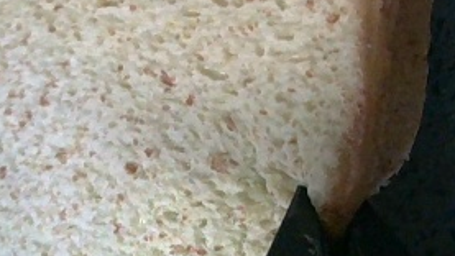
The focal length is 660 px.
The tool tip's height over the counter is 3.2 cm.
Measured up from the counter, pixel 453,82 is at 0.0 cm.
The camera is 11.2 cm above the counter.
